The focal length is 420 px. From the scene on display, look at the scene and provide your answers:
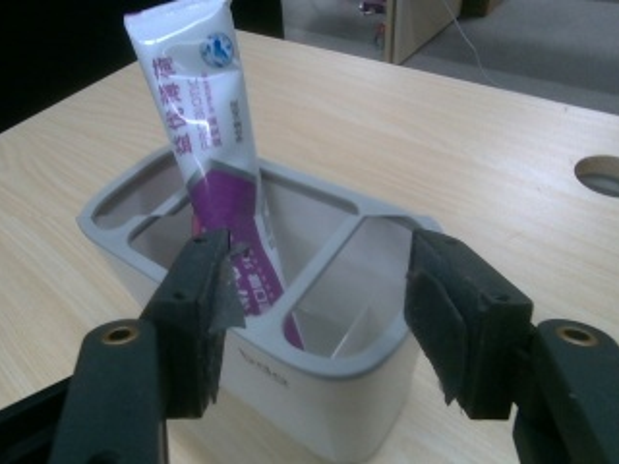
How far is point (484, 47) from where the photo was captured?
1735 millimetres

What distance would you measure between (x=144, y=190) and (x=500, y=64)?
5.772 ft

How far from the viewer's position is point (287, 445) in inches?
8.47

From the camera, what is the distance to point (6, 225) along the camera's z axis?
347mm

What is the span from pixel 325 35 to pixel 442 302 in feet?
6.788

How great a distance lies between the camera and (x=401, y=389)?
0.192 m

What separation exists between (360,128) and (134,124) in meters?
0.238

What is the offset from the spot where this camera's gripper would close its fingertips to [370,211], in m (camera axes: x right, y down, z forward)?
(0.022, -0.016, 0.050)

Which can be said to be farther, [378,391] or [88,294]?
[88,294]

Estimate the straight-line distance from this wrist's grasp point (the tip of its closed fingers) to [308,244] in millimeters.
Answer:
85

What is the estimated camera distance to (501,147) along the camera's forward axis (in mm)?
360

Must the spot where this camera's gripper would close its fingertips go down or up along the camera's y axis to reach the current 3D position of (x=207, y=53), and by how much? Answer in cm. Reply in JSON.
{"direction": "up", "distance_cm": 7.3}

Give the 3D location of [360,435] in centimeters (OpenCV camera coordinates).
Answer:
(2.0, 8.3, 17.1)

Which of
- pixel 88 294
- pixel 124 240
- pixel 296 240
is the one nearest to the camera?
pixel 124 240

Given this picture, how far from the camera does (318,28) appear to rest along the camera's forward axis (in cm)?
200.0

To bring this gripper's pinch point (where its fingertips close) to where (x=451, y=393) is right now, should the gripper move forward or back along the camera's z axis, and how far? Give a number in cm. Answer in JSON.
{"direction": "back", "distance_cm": 3.1}

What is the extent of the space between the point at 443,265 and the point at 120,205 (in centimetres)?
15.4

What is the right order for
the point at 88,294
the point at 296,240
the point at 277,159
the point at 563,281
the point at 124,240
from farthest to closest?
the point at 277,159 → the point at 88,294 → the point at 563,281 → the point at 296,240 → the point at 124,240

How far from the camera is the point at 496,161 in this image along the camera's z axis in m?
0.349

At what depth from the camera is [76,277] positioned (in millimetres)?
304

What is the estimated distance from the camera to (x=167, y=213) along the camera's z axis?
0.173m

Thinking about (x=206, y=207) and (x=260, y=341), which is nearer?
(x=260, y=341)

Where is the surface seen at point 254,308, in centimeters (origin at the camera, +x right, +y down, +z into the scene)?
(-2.4, 3.3, 17.9)

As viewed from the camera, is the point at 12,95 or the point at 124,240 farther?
the point at 12,95

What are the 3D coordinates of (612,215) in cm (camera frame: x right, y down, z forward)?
(20.7, -1.1, 30.1)

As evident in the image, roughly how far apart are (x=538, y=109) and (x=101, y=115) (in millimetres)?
445

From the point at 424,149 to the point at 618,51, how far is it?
1.748 metres
